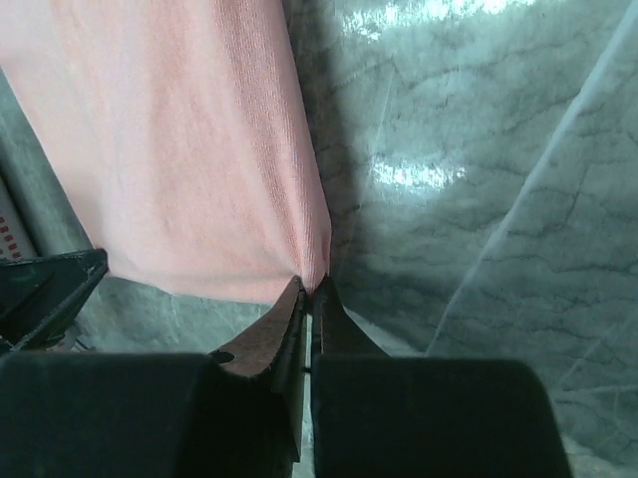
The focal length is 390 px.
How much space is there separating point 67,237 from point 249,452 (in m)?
0.384

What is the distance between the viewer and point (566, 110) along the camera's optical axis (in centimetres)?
8.1

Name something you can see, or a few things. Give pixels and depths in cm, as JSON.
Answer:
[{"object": "cloth", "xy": [170, 139], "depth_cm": 16.0}]

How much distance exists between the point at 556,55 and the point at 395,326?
92 mm

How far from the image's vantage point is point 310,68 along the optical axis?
0.117m

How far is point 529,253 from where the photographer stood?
9.7 centimetres

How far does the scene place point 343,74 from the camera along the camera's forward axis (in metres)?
0.111

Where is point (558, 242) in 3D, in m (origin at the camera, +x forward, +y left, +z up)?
(0.092, -0.055, -0.001)

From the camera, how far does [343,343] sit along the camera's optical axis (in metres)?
0.084

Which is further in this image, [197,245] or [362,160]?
[197,245]

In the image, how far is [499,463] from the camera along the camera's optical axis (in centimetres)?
2.9

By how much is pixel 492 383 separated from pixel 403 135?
85mm

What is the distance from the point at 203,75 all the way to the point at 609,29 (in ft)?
0.365

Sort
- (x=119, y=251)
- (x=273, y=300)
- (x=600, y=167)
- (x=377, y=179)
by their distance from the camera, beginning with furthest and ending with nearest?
(x=119, y=251) → (x=273, y=300) → (x=377, y=179) → (x=600, y=167)

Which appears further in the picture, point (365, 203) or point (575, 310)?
point (365, 203)

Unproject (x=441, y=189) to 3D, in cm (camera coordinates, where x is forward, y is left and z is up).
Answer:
(10.6, -3.1, 1.3)

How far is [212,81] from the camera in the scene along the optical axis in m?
0.128

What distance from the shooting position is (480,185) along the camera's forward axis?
3.88 inches
